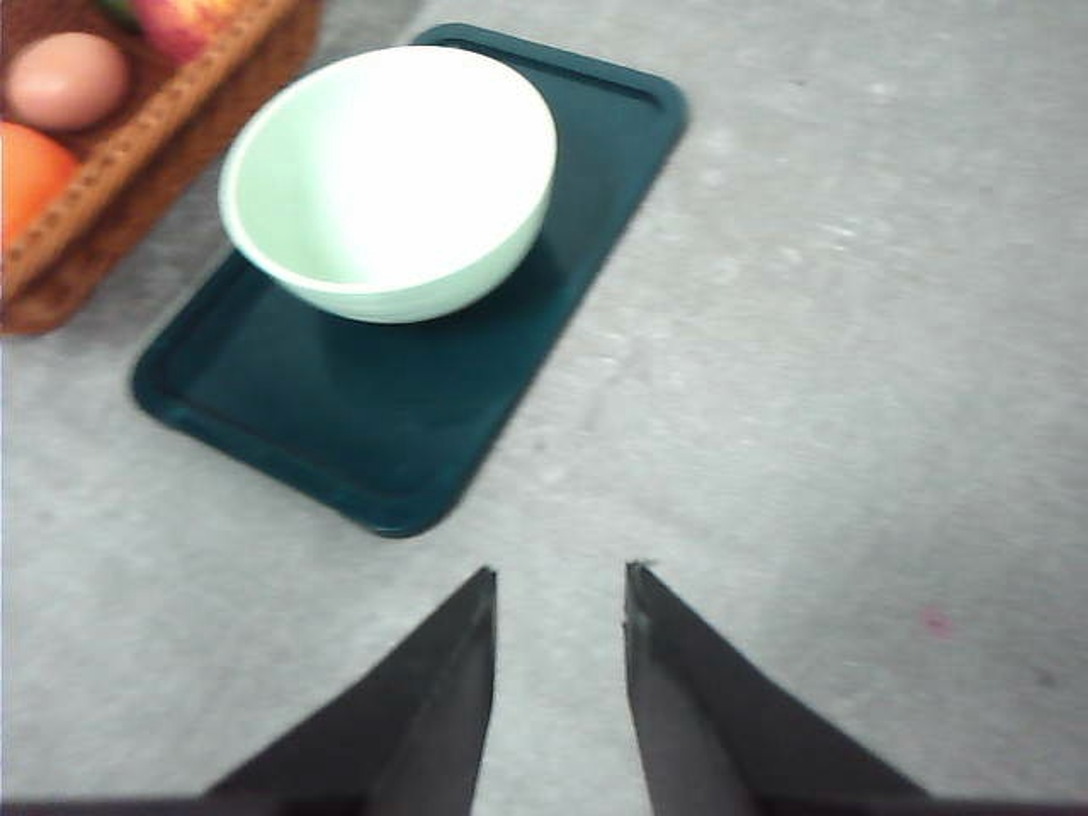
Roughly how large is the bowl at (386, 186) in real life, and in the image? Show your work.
Physical size ≈ 13.3 cm
Edges: (220, 184), (549, 184)
Apparent size = 549 − 220 = 329 px
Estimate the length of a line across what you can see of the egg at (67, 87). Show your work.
Physical size ≈ 4.8 cm
Edges: (67, 33), (67, 130)
Apparent size = 130 − 33 = 97 px
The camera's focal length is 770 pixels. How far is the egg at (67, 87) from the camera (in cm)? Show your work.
Distance = focal length × physical size ÷ apparent size = 770 × 4.8 ÷ 97 = 38.1 cm
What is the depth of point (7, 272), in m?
0.302
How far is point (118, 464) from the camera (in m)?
0.327
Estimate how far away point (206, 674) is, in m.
0.282
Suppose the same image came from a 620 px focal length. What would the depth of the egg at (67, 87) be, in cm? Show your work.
Distance = focal length × physical size ÷ apparent size = 620 × 4.8 ÷ 97 = 30.7 cm
